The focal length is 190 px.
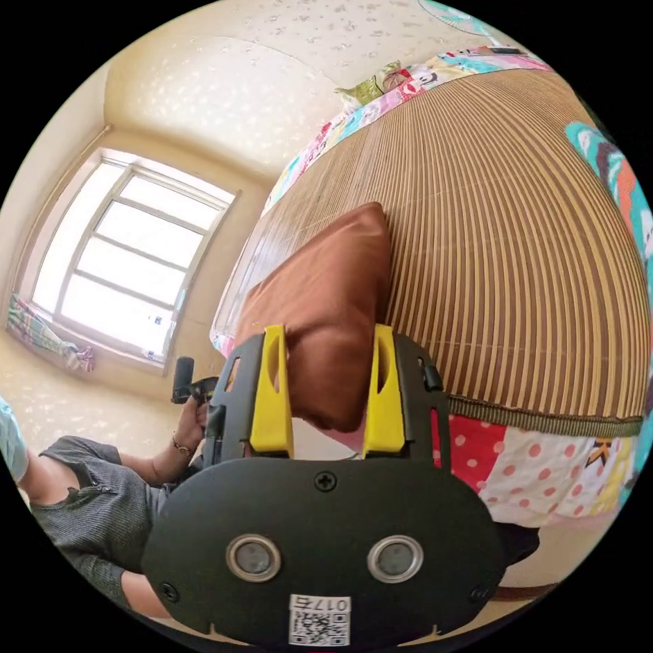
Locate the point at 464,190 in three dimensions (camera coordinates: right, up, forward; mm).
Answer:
(141, 140, 139)

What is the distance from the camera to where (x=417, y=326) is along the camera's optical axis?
5.73 inches

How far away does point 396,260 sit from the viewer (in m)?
0.186

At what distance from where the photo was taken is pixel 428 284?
150 mm

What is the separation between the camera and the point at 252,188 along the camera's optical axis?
1.675 meters

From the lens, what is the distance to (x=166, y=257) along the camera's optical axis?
143.1 centimetres

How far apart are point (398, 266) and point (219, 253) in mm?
1902

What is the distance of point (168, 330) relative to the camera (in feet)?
4.688

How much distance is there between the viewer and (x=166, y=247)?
4.669 ft

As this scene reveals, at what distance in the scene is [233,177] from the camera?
154.8 cm

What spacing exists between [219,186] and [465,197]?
2245 millimetres

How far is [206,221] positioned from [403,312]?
89.92 inches

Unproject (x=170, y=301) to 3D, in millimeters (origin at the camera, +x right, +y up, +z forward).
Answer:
(-1482, 246, 1477)

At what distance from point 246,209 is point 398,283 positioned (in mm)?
2103

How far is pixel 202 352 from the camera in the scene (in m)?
1.558

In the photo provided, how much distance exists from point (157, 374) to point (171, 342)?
340 millimetres

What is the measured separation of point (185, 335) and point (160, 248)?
3.020 ft

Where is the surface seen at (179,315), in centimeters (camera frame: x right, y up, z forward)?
(-131.1, 10.6, 143.0)
